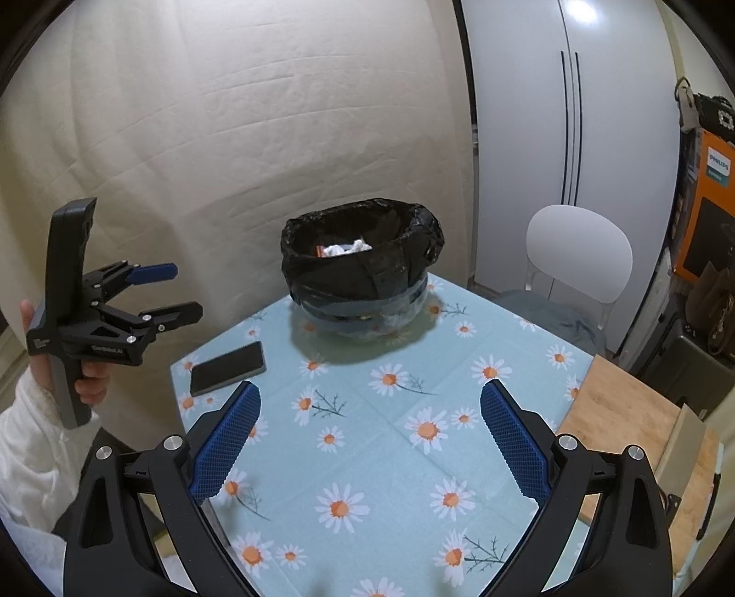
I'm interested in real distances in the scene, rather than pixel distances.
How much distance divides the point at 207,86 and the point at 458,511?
32.16 inches

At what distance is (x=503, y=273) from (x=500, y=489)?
1421 mm

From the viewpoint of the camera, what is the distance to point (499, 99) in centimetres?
94.2

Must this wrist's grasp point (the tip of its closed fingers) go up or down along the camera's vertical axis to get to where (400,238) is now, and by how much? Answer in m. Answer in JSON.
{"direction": "up", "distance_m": 0.125}

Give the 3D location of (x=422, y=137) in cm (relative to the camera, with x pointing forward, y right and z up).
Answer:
(75.5, 17.4, 52.1)

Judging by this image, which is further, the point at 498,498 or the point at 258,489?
the point at 258,489

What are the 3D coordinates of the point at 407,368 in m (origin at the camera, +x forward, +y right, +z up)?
(0.436, 0.064, -0.100)

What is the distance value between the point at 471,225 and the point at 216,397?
4.534ft

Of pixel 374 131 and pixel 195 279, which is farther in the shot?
pixel 374 131

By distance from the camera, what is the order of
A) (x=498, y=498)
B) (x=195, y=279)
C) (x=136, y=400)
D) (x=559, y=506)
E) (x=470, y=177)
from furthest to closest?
(x=470, y=177) > (x=136, y=400) > (x=195, y=279) > (x=498, y=498) > (x=559, y=506)

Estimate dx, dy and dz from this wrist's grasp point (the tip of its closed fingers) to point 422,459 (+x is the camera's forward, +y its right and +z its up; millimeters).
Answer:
(187, 70, -158)

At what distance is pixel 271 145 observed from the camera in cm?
51.6

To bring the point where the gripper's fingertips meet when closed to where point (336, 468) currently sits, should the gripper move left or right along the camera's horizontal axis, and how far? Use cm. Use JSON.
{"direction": "left", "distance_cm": 3.9}

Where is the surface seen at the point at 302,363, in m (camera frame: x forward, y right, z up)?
(0.476, -0.110, -0.101)

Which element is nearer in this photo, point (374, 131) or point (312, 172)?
point (312, 172)

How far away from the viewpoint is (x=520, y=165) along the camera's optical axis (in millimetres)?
1064

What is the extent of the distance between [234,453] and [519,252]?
153.8 cm

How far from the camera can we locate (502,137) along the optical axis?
1.054 metres

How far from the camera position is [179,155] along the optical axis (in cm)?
40.6

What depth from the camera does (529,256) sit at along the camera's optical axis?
2.888ft

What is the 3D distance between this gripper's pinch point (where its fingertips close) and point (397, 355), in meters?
0.339

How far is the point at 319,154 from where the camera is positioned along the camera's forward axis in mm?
589

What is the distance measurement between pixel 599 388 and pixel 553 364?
0.094m

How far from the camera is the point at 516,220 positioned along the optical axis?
124.2 centimetres

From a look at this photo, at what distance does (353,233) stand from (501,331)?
0.351m

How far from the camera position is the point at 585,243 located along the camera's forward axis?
685mm

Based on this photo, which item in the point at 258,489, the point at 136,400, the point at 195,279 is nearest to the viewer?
the point at 258,489
